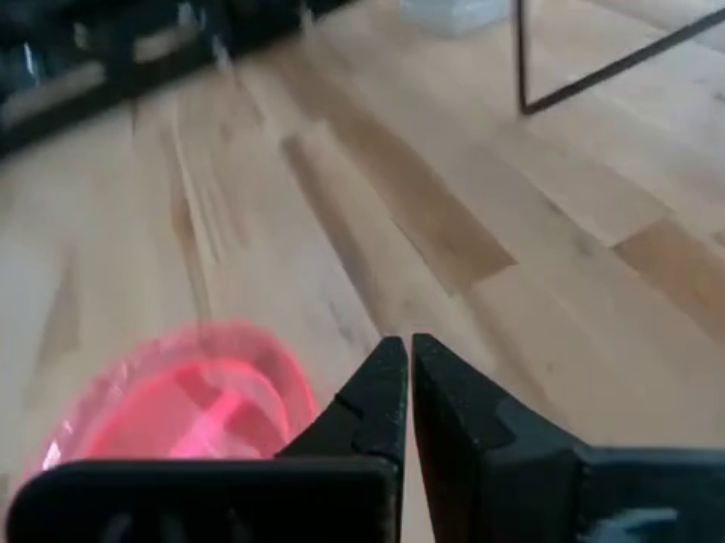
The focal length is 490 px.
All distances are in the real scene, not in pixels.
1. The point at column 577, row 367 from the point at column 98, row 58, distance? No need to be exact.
57 centimeters
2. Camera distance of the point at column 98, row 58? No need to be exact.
54 centimeters
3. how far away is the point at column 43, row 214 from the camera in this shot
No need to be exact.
45 centimeters
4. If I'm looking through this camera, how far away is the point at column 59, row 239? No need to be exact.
42 centimeters
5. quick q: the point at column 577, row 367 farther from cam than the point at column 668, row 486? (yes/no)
yes
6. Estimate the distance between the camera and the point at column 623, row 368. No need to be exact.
22 centimeters
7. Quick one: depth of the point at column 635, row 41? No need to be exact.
38 centimeters
